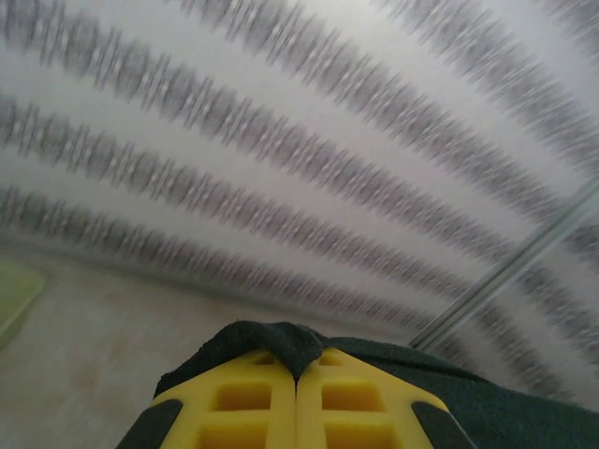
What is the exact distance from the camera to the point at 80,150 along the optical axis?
0.511 m

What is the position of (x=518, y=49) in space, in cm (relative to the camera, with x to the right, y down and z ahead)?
(34.7, -27.6, 56.1)

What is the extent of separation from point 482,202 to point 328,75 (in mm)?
436

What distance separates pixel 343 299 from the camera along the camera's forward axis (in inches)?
33.08

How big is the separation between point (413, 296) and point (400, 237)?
0.696ft

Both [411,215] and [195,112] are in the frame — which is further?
[411,215]

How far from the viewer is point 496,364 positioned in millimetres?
837

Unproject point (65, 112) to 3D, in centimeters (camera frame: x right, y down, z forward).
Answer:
(-29.8, -15.1, 47.7)

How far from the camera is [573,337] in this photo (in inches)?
28.82

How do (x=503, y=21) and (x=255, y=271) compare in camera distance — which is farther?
(x=255, y=271)

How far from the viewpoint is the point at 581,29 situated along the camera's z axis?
1.846 ft

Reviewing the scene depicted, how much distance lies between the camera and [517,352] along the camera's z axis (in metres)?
0.808

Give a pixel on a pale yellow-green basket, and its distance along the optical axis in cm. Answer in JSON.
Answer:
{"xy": [14, 295], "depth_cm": 46.9}

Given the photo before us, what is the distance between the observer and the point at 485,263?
0.870 m

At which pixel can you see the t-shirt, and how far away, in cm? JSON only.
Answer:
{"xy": [282, 341], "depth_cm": 7.9}

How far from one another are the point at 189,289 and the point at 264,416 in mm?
682

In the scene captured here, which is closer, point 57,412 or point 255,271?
point 57,412

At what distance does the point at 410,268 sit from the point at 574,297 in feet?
1.083

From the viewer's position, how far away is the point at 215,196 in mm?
605
